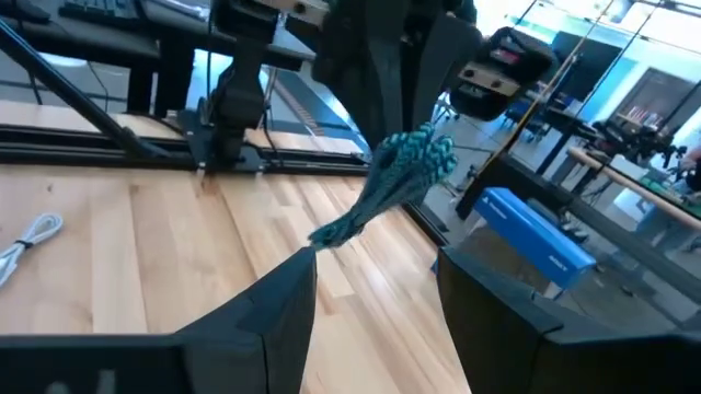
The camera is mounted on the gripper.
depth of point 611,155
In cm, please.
The camera is 237.6 cm from point 611,155.
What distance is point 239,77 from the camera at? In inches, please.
Around 22.7 in.
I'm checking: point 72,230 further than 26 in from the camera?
No
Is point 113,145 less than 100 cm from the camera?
Yes
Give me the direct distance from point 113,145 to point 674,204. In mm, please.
My estimate is 2844 mm.
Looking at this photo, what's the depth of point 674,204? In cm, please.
It's about 214.6 cm away.
